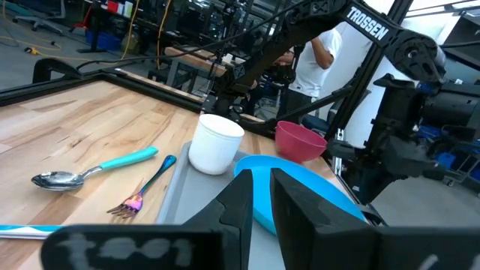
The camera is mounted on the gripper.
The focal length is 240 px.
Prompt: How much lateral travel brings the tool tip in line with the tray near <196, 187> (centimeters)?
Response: About 8.7 cm to the left, I think.

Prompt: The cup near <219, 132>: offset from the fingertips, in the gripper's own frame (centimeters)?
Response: It's 5.0 cm to the left, 7.8 cm down and 29.6 cm forward.

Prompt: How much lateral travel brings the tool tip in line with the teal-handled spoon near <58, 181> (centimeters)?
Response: About 23.0 cm to the left, I think.

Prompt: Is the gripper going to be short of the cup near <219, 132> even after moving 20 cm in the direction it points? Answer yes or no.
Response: Yes

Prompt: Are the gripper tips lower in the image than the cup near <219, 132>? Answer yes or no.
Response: Yes.

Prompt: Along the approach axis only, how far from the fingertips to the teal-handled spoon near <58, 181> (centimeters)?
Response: The teal-handled spoon near <58, 181> is 15.5 cm ahead.

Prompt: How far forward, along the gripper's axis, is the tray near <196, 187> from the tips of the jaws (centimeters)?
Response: Looks like 25.4 cm.

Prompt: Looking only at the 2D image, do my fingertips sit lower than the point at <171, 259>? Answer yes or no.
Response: No.

